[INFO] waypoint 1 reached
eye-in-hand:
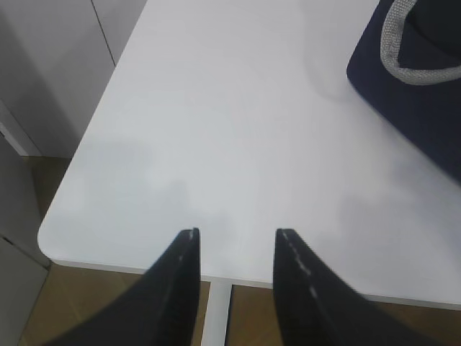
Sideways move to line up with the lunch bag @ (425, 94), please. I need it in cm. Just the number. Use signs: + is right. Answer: 17.7
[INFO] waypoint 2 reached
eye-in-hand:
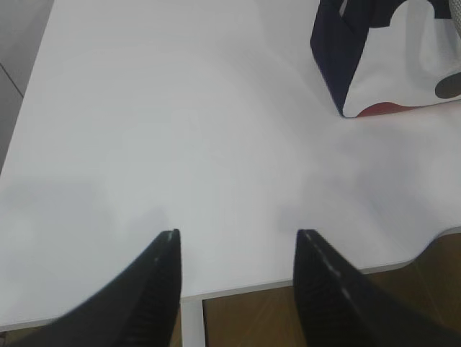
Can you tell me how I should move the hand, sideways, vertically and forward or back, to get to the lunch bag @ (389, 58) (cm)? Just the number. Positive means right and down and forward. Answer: [14.9, -4.1, 25.8]
